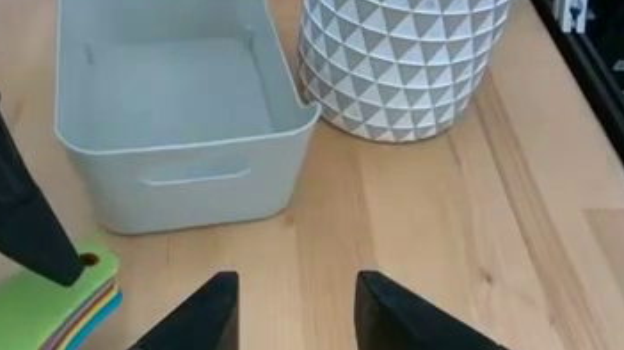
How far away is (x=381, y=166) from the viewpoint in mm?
398

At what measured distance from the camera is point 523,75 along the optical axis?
0.483 m

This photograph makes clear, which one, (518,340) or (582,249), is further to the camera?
(582,249)

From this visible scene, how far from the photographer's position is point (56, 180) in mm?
353

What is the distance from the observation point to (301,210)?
364 mm

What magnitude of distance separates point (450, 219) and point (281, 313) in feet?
0.424

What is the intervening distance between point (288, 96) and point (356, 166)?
0.070 meters

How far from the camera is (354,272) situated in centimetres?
34.0

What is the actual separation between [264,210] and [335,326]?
0.079 metres

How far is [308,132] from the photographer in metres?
0.300

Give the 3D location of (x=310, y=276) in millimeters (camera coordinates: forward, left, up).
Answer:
(334, 2, -59)

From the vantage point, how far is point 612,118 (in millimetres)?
457

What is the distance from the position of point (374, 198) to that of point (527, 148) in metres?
0.126

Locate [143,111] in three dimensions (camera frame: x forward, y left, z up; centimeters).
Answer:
(39.8, 12.0, 4.5)

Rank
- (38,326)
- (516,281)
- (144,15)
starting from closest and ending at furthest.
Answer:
(38,326)
(516,281)
(144,15)

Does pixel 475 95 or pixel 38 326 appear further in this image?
pixel 475 95

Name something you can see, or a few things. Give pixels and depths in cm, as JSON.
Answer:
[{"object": "basket", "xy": [175, 79], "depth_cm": 42.4}]

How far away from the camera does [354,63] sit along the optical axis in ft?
1.202
